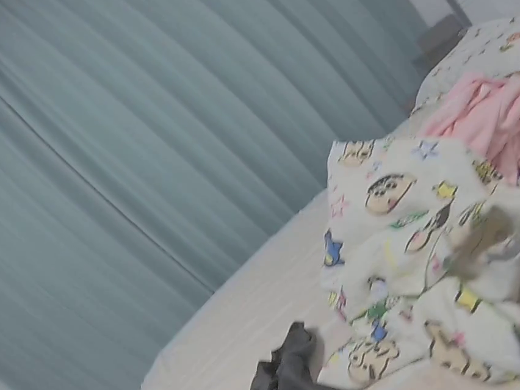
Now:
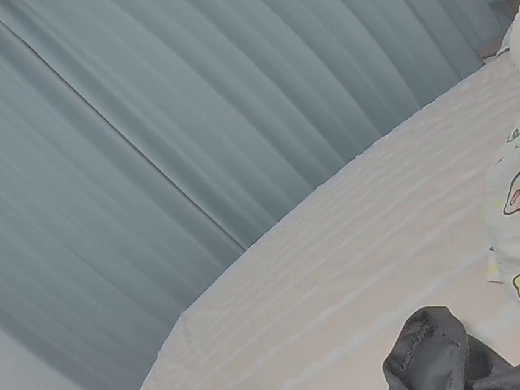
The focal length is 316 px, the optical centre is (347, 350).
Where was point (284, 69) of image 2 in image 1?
[239, 137]
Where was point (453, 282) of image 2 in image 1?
[317, 306]
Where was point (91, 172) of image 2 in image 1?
[76, 228]
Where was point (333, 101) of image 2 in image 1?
[282, 161]
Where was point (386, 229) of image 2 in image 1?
[298, 275]
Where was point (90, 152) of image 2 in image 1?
[75, 210]
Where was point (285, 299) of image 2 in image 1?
[236, 329]
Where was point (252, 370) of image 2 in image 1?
[213, 377]
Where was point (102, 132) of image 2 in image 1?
[85, 193]
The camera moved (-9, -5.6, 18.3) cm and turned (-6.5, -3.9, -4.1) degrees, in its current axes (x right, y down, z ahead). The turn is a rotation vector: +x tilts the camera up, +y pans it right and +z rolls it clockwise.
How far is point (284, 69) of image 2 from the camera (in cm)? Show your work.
In image 1: (239, 137)
Lens distortion: too large to triangulate
Depth: about 94.7 cm
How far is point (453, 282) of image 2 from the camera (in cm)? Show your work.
In image 1: (317, 306)
Lens distortion: small
With the camera's turn undone = (317, 306) rotated by (6.5, 3.9, 4.1) degrees = (343, 268)
Shift in x = 343 - 453 = -110 px
Pixels from centre = 343 - 347 = -4 px
Depth = (focal length * move right - pixels from centre * move ahead) / shift = (316 * (-9) - (-4) * 18.3) / (-110) = (-2844 - (-73.2)) / (-110) = -2770.8 / (-110) = 25.2 cm
